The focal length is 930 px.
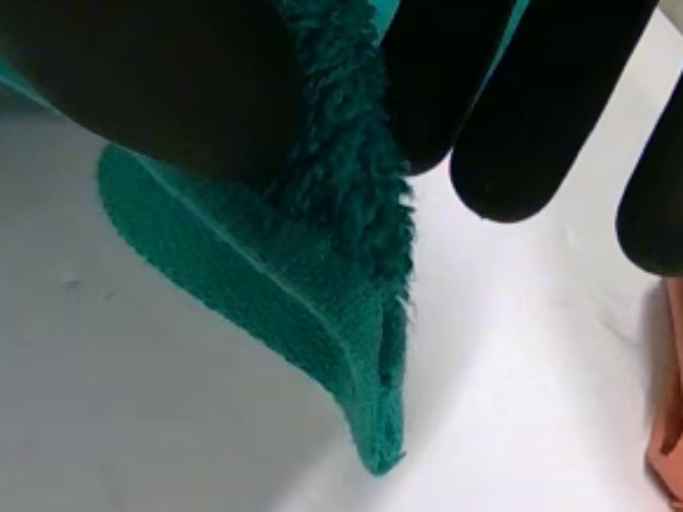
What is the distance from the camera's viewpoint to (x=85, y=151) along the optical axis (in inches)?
8.23

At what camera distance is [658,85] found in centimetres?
51.4

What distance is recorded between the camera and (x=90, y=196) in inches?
7.99

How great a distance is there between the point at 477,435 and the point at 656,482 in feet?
0.245

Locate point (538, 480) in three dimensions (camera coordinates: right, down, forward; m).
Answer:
(0.052, 0.059, 0.243)

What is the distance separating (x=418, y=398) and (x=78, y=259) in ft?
0.298

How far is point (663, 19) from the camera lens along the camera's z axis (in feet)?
2.033

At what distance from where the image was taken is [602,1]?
0.126 metres

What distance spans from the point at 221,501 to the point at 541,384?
0.397ft

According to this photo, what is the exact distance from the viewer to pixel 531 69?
0.419 feet

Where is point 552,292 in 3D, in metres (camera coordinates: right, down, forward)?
(0.070, 0.012, 0.303)

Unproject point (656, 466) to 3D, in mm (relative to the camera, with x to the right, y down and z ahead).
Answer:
(95, 63, 274)

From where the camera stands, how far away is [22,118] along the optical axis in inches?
7.98

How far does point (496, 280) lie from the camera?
28.6 cm

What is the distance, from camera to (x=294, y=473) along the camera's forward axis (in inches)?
7.66
